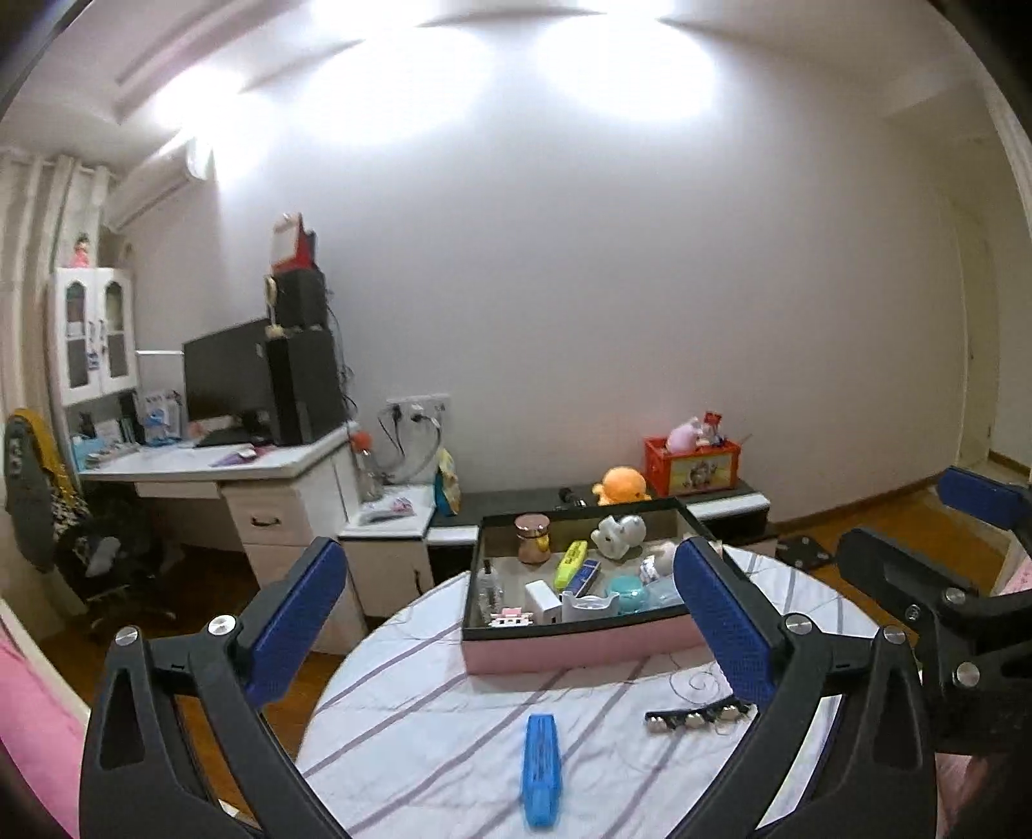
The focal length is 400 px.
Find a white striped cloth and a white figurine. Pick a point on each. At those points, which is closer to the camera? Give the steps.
White striped cloth: at (452, 710), depth ≈ 26.8 cm
White figurine: at (618, 533), depth ≈ 46.5 cm
Compare the depths: 26.8 < 46.5
Closer: white striped cloth
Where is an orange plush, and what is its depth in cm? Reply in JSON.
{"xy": [623, 486], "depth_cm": 120.4}
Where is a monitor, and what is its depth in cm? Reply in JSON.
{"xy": [226, 388], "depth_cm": 129.3}
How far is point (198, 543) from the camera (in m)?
1.732
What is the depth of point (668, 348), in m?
1.383
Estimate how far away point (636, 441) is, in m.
1.464
